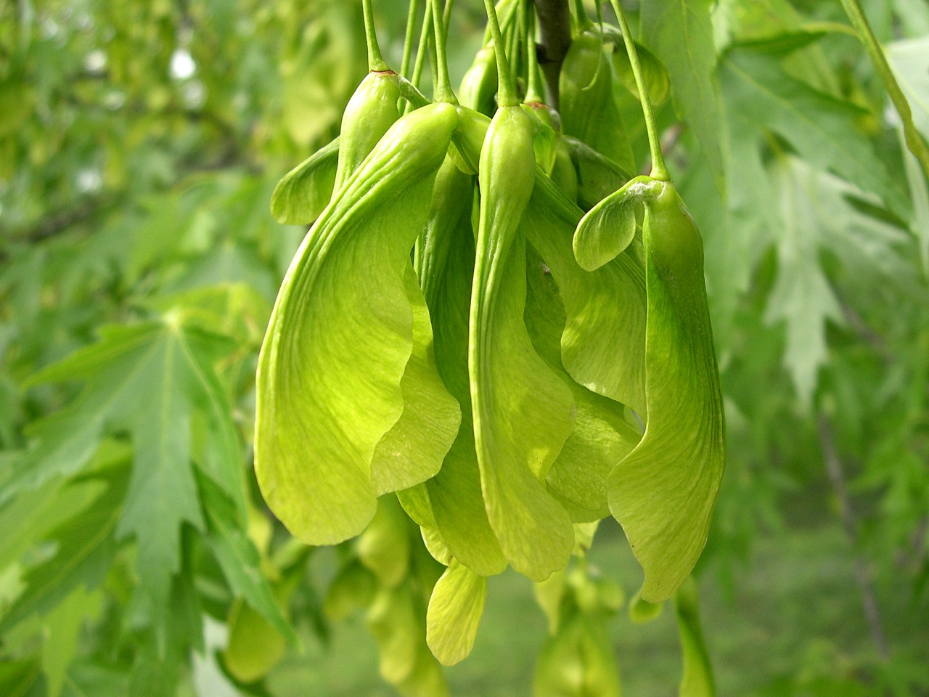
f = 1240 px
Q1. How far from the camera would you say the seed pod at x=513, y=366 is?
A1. 5.3 inches, roughly.

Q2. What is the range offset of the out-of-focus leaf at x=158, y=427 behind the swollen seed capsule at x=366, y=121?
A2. By about 4.5 inches.

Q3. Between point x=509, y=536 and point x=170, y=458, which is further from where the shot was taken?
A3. Probably point x=170, y=458.

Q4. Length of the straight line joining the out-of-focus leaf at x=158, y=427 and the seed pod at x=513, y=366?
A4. 5.3 inches

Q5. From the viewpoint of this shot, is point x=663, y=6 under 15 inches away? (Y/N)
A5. Y

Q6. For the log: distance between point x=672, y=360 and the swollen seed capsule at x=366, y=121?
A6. The distance is about 1.7 inches.

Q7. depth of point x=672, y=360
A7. Its depth is about 5.3 inches.

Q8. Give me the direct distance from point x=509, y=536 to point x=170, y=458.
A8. Roughly 5.1 inches in a straight line.

